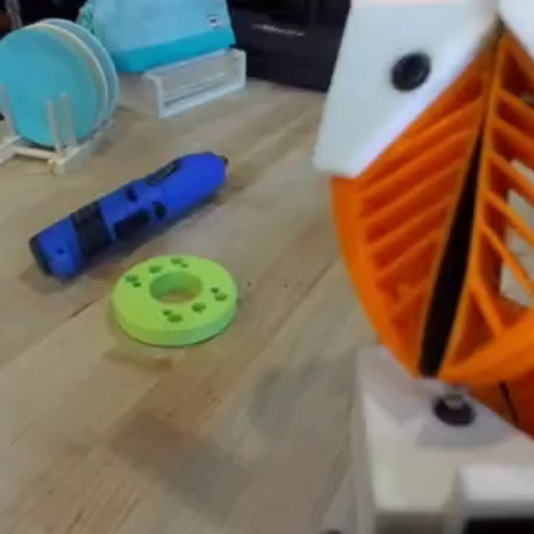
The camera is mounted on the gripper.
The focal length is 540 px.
open gripper how much for the blue screwdriver? Roughly is fine. Don't use digits.
Answer: four centimetres
i need the depth for the green disc
Roughly is fine. Don't use digits.
Answer: forty-one centimetres
